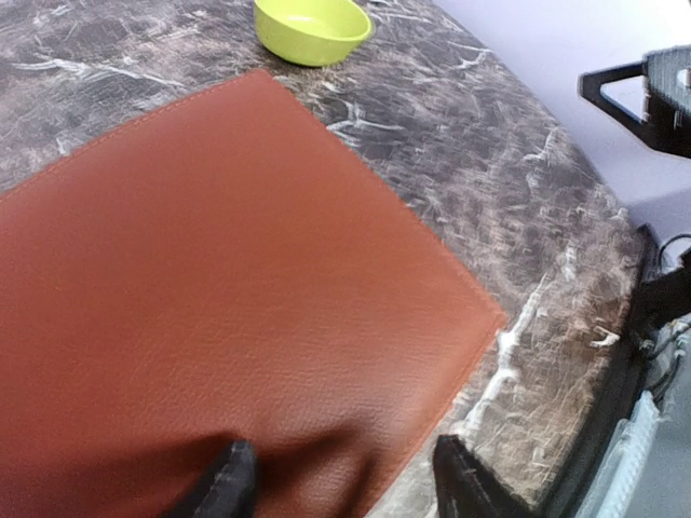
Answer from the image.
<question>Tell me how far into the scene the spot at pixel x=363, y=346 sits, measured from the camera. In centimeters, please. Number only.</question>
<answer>12.2</answer>
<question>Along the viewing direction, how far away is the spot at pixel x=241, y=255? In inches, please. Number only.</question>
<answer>4.7</answer>
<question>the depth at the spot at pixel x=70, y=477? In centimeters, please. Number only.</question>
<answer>7.3</answer>
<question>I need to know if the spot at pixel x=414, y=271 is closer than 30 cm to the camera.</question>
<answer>Yes</answer>
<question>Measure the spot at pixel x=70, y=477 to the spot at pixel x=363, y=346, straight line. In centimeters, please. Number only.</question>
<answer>10.3</answer>
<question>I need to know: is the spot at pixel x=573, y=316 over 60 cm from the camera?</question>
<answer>No</answer>
